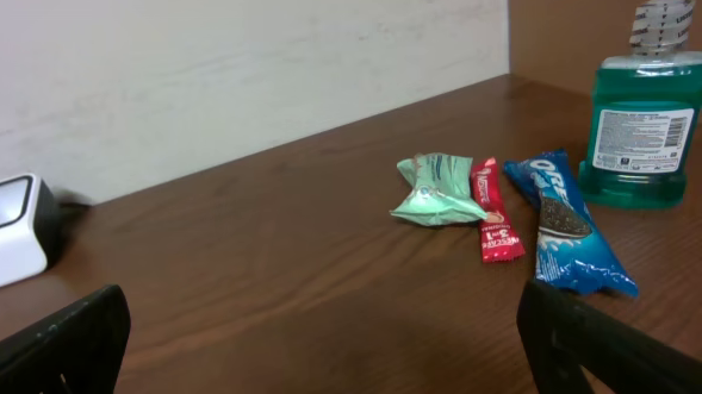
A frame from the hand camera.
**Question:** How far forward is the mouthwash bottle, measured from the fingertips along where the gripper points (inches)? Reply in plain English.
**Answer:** The forward offset of the mouthwash bottle from the gripper's fingertips along the gripper's axis is 9.1 inches.

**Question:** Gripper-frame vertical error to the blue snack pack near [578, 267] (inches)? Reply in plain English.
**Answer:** For the arm to point straight at the blue snack pack near [578, 267], its up/down shift in the gripper's frame is 3.9 inches down.

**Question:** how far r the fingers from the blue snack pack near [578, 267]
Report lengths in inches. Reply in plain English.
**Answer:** The gap from the gripper tips to the blue snack pack is around 10.2 inches.

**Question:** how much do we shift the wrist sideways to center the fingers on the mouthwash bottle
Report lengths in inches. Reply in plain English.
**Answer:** Laterally, the mouthwash bottle lies away from the gripper tips by 10.1 inches right.

